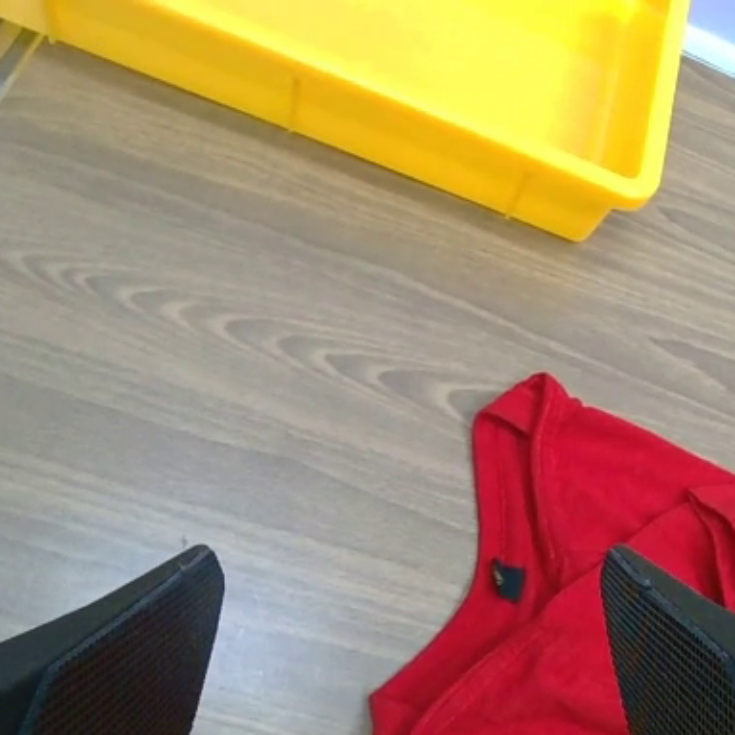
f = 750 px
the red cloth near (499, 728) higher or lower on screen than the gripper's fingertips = lower
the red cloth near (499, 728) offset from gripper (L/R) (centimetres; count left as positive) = -3
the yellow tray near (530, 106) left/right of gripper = right
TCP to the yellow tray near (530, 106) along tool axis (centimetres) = 38
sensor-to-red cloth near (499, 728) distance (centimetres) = 32
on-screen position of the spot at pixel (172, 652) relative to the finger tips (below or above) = below
